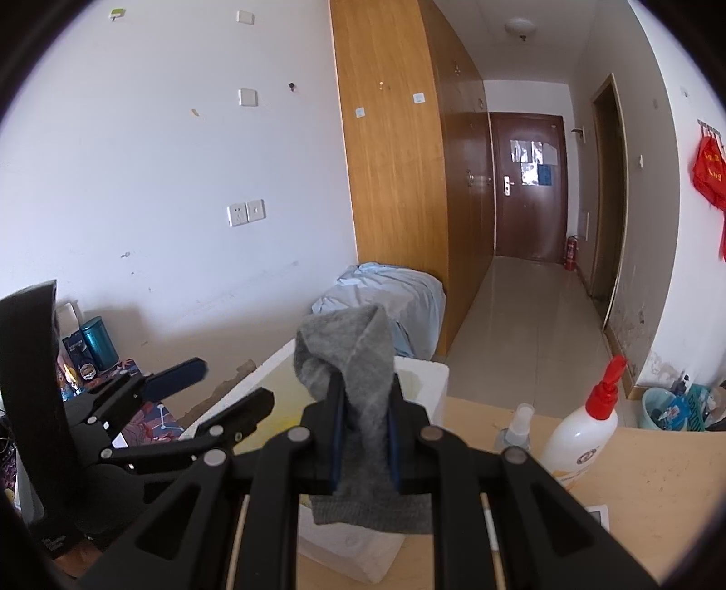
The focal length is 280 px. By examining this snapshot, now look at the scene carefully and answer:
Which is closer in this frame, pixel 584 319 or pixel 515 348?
pixel 515 348

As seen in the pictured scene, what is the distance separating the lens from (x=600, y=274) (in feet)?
6.405

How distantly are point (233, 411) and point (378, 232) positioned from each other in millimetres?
1576

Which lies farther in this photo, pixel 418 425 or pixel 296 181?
pixel 296 181

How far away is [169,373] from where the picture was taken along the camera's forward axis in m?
0.157

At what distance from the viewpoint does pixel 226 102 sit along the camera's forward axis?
2.545ft

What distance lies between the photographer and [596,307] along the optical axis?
1964 millimetres

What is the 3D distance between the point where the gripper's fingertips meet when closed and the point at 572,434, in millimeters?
192

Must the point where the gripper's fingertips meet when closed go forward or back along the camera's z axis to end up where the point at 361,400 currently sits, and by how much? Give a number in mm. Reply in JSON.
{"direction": "back", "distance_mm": 33}

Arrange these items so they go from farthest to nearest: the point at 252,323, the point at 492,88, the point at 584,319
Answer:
1. the point at 492,88
2. the point at 584,319
3. the point at 252,323

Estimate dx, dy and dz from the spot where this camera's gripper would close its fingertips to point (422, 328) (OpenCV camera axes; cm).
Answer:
(28.8, 5.9, 122.8)

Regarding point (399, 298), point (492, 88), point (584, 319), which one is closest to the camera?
point (399, 298)

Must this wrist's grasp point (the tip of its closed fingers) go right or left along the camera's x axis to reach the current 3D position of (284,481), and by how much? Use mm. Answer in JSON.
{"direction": "left", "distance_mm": 21}

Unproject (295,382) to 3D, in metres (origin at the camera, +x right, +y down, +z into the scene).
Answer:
(-0.072, 0.078, 0.282)

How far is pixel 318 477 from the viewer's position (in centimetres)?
6.5

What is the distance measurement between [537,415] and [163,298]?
1.062 m

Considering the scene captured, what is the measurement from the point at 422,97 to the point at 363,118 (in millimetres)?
369

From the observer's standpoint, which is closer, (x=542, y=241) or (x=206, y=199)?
(x=206, y=199)

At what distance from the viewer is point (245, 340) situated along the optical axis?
1.118 meters

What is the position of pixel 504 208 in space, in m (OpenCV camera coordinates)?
(1.891, -1.359, 3.228)

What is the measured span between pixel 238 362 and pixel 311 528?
3.637 feet

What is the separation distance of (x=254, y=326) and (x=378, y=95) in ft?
4.514

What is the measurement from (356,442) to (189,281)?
99.2cm

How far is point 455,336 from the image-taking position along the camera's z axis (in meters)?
1.891

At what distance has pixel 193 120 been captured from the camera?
0.696 meters

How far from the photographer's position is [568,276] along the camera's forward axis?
2.707 meters

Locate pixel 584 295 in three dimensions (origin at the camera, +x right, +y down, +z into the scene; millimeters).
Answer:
(2310, -145, 2239)
